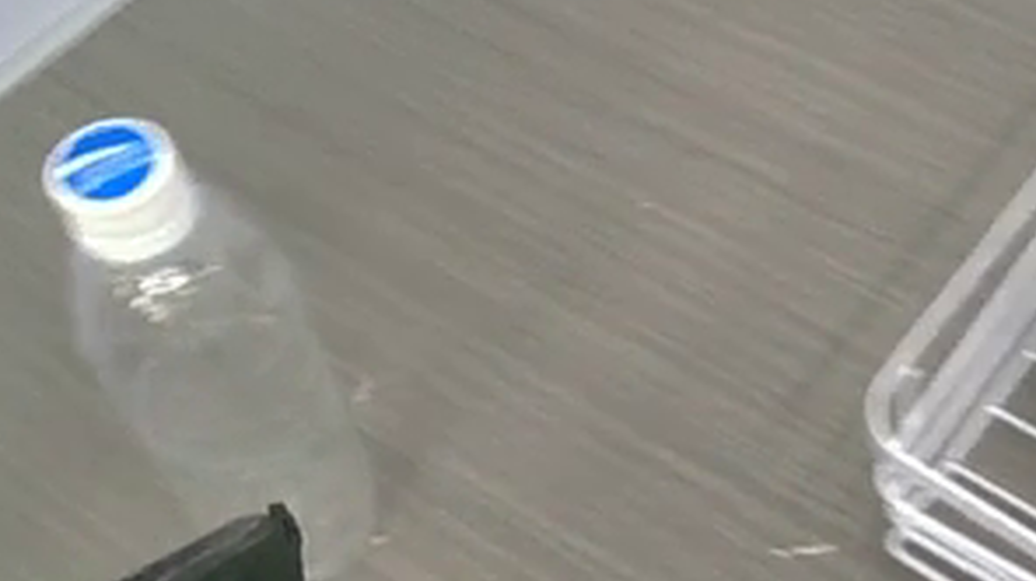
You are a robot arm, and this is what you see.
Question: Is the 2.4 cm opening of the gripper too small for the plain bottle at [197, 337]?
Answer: Yes.

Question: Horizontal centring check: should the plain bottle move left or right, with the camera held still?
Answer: right

